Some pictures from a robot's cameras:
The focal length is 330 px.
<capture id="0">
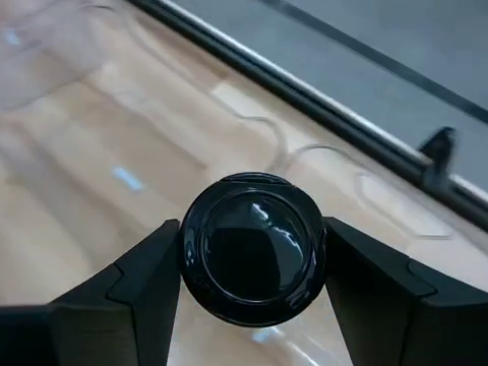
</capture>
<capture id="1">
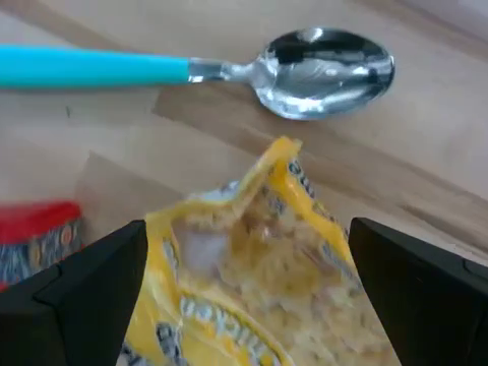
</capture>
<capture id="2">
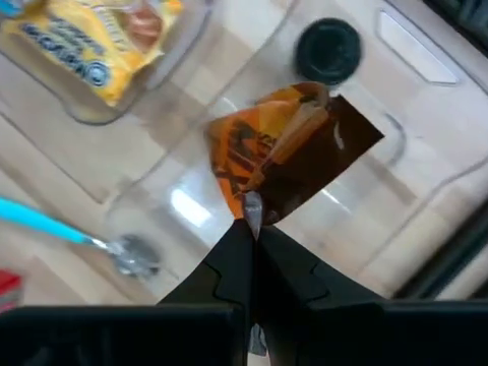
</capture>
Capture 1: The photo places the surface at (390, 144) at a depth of 0.157 meters.
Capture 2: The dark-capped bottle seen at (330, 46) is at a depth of 0.219 meters.
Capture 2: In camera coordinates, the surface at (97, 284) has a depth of 0.339 meters.
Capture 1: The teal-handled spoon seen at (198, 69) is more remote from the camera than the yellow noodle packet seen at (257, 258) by 0.023 meters.
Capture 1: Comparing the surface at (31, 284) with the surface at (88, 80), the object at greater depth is the surface at (88, 80).
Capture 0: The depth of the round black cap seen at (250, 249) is 0.093 meters.
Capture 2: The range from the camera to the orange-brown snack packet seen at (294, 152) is 0.099 meters.
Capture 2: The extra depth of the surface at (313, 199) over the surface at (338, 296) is 0.272 meters.
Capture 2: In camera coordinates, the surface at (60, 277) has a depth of 0.338 meters.
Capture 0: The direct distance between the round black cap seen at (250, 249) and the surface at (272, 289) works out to 0.012 meters.
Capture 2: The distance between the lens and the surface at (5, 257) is 0.337 meters.
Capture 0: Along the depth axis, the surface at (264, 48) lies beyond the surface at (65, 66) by 1.231 meters.
